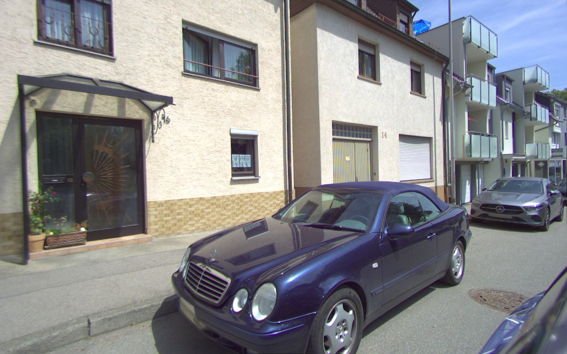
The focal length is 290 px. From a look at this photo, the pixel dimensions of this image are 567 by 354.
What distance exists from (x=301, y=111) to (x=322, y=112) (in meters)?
0.76

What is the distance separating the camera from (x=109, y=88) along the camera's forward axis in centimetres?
421

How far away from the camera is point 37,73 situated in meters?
4.48

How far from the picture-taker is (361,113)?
9870 mm

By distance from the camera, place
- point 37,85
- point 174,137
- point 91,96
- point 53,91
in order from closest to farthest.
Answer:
point 37,85 → point 53,91 → point 91,96 → point 174,137

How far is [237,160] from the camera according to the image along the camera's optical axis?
7027 mm

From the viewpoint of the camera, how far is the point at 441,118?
45.0 feet

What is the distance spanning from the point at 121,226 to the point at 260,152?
3527 mm

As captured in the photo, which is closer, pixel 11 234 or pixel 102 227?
pixel 11 234

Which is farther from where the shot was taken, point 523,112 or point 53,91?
point 523,112

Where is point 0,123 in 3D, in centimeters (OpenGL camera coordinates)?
(-400, 69, -421)

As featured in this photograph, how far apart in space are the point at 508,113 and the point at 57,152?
2433 centimetres

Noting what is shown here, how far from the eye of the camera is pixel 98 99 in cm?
501

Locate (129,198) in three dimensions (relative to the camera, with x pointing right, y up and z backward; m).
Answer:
(-2.77, -0.44, -5.38)

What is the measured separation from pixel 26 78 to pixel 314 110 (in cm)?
664

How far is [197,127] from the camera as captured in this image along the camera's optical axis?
6.22m

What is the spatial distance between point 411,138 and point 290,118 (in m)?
6.88

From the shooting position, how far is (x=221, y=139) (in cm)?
657

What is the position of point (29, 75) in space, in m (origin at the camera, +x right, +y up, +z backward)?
(-3.73, 1.41, -4.37)

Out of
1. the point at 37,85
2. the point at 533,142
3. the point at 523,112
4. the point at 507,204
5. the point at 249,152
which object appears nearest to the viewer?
the point at 37,85

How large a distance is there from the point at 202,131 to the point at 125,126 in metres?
1.49

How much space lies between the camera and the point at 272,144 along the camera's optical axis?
24.8ft

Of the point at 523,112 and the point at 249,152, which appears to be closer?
the point at 249,152
